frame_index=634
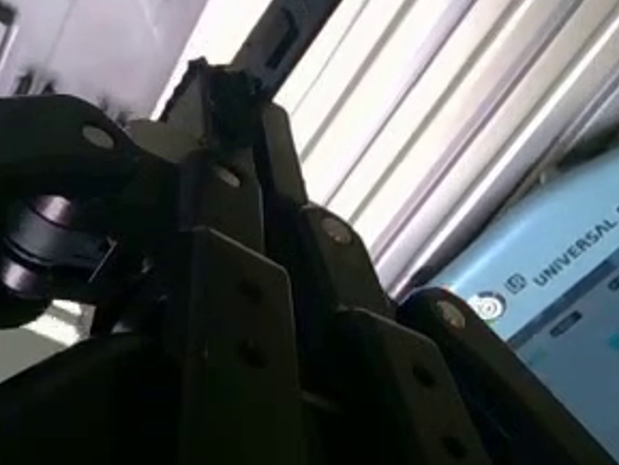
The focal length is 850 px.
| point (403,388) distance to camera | 9.0 centimeters |
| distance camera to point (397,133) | 39.8 centimeters |
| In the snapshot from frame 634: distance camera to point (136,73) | 36.5 centimeters |
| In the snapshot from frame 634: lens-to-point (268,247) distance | 12.8 centimeters |
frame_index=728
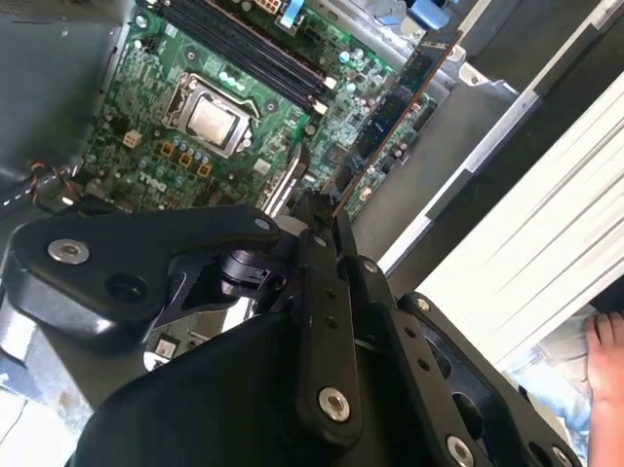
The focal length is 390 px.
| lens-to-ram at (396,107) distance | 14.7 centimeters |
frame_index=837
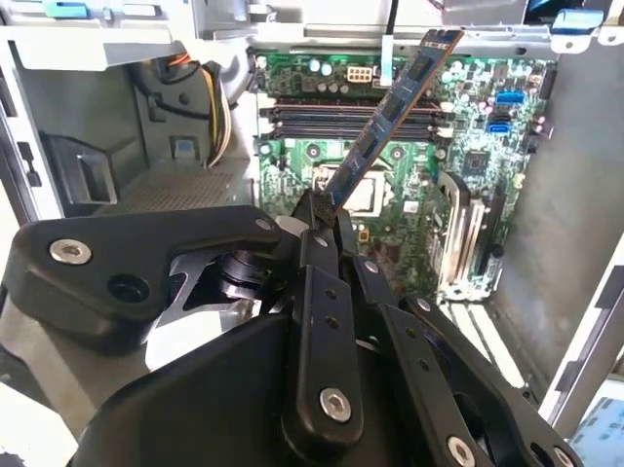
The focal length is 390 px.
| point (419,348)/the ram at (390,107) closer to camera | point (419,348) |
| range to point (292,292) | 9.7 centimeters |
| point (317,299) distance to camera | 8.7 centimeters |
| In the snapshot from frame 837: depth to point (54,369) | 6.3 centimeters |
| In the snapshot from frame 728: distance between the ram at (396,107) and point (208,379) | 12.1 centimeters |
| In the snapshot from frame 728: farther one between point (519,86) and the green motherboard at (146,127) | the green motherboard at (146,127) |
